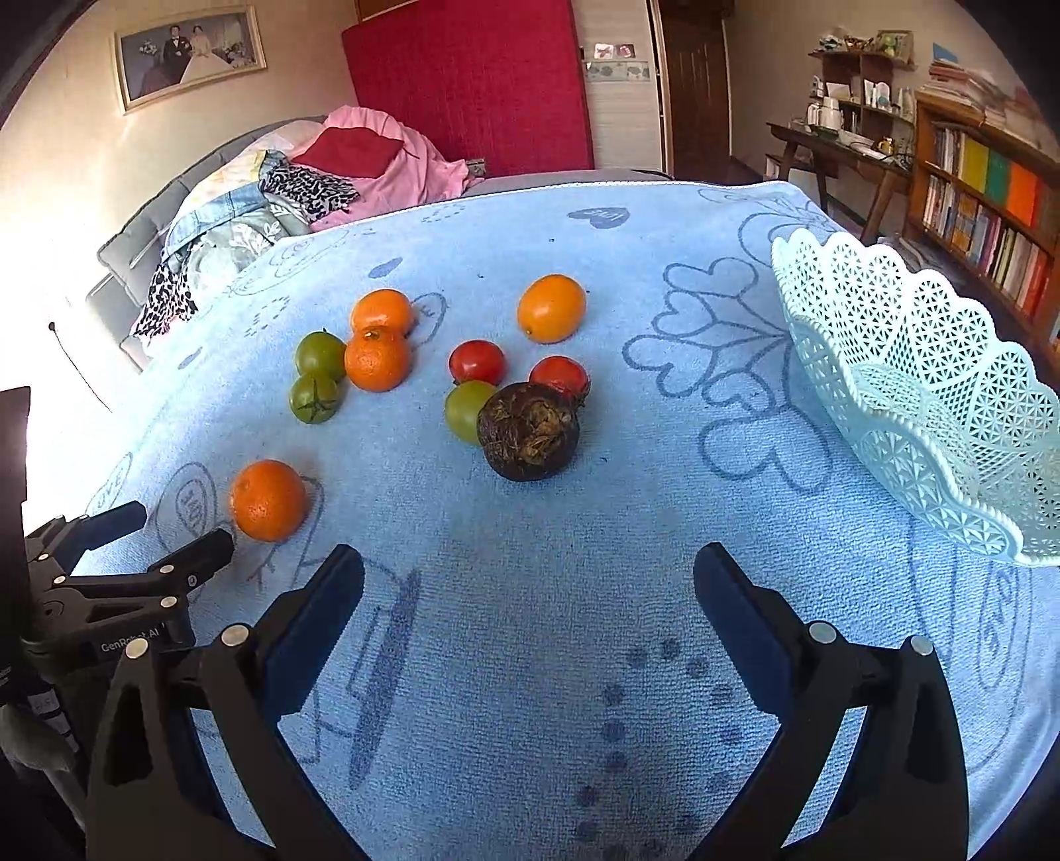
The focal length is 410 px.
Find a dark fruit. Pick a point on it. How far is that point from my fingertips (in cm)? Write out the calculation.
Where the fingertips would meet: at (528, 546), depth ≈ 12.9 cm
Dark fruit: at (528, 426), depth ≈ 15.1 cm
Forward = object depth − fingertip depth = 15.1 − 12.9 = 2.2 cm
Right of the fingertips ≈ 0.0 cm
Down from the fingertips ≈ -3.9 cm
Total distance = √(forward² + right² + down²) = √(2.2² + 0.0² + (-3.9)²) = 4.5 cm
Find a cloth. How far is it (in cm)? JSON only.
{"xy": [528, 685], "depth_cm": 11.3}
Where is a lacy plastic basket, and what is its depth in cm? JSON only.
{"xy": [862, 339], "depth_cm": 17.2}
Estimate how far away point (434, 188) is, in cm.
164.5
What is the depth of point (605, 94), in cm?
223.9
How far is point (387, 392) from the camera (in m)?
0.222
